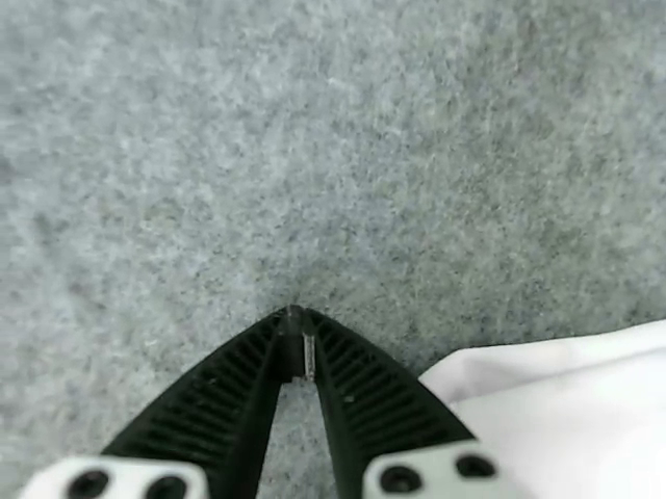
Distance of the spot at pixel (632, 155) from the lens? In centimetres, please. 12.1 centimetres
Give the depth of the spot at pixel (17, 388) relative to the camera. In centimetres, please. 11.2 centimetres
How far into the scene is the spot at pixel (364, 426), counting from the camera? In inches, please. 3.3 inches
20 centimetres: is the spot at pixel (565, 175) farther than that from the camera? nope
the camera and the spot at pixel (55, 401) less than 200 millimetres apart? yep
